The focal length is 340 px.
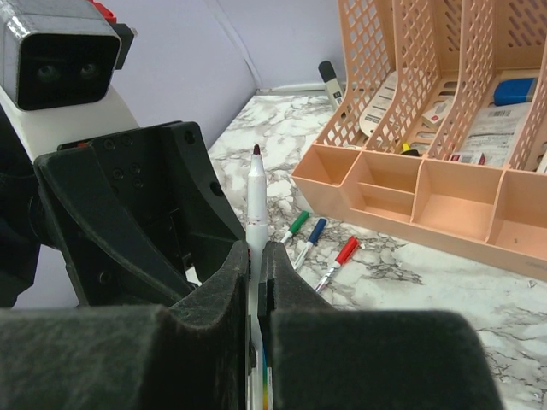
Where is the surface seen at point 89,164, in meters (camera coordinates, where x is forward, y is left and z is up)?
(0.144, 0.080, 0.018)

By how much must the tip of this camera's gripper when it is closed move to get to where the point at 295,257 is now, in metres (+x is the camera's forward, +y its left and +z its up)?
(0.341, -0.036, -0.056)

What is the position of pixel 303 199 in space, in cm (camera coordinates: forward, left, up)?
(55.3, -4.7, 1.2)

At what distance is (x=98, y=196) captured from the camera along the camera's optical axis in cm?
14.3

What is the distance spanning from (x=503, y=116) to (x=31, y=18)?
52.0 centimetres

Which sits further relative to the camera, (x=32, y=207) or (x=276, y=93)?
(x=276, y=93)

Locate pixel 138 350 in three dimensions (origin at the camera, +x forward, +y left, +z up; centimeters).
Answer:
(3.2, 1.3, -1.4)

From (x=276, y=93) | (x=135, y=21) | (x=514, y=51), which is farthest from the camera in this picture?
(x=276, y=93)

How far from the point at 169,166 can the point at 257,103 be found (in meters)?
0.672

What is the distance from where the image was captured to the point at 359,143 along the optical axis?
1.843 feet

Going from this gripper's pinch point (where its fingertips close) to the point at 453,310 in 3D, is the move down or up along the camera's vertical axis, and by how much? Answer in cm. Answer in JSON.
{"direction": "down", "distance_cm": 9.2}

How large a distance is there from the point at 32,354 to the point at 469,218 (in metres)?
0.425

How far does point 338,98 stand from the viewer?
24.27 inches

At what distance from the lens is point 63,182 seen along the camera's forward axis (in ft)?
0.443

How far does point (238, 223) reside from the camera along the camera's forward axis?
0.184m

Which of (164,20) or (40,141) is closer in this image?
(40,141)

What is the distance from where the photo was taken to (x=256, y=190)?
0.457 feet

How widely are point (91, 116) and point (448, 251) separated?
382mm

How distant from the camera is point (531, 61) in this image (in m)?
0.471

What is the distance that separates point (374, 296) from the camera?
40.2 centimetres

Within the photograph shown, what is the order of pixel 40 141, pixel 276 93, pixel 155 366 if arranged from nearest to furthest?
pixel 155 366 → pixel 40 141 → pixel 276 93

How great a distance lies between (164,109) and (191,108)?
0.068 m

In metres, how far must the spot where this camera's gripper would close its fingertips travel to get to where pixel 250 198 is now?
0.023

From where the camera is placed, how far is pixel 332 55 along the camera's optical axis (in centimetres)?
67.5

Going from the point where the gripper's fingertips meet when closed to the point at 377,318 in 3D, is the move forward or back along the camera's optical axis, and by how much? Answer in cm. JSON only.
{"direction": "back", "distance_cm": 11.5}

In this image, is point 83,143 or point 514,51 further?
point 514,51

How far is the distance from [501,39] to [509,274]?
0.337 metres
